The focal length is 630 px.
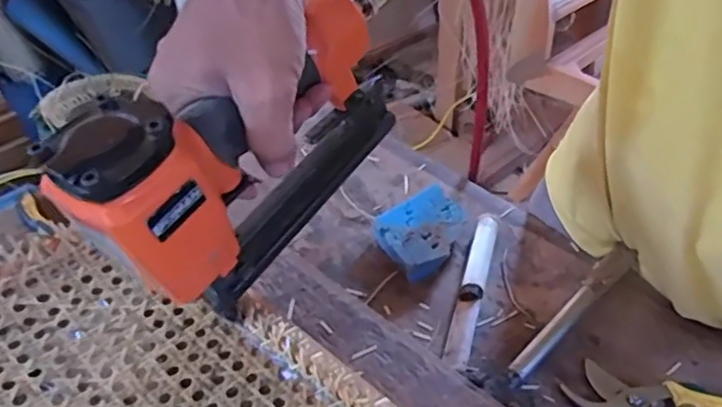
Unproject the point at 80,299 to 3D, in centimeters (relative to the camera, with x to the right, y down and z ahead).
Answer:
(-18.4, 6.5, 46.5)

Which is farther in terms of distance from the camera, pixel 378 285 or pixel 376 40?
pixel 376 40

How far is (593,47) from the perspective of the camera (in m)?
1.62

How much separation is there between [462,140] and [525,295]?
1561mm

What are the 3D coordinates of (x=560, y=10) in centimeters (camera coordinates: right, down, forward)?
(50.4, -49.0, 153.8)

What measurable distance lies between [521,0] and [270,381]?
1418 mm

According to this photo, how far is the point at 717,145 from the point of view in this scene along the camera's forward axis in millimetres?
267

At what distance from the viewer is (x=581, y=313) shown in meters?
0.55

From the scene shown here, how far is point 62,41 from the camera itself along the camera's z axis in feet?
7.29

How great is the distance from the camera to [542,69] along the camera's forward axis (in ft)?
5.26

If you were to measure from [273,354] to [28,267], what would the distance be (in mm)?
182

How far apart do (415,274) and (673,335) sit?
0.25 m

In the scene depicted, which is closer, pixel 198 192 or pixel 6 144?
pixel 198 192

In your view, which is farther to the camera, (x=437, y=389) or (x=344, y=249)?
(x=344, y=249)

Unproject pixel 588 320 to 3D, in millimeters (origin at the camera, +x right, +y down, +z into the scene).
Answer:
(210, 108, 553)

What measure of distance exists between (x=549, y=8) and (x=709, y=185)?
134.7 cm

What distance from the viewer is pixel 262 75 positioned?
337mm

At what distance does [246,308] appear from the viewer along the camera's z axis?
44.1 cm

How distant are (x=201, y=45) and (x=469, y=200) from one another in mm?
420

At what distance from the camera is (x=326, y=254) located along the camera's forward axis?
64.2cm

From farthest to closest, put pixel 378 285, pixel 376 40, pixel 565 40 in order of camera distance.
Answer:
pixel 376 40 > pixel 565 40 > pixel 378 285

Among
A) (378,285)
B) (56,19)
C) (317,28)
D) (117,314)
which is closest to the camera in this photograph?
(317,28)

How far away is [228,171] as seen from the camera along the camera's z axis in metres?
0.38
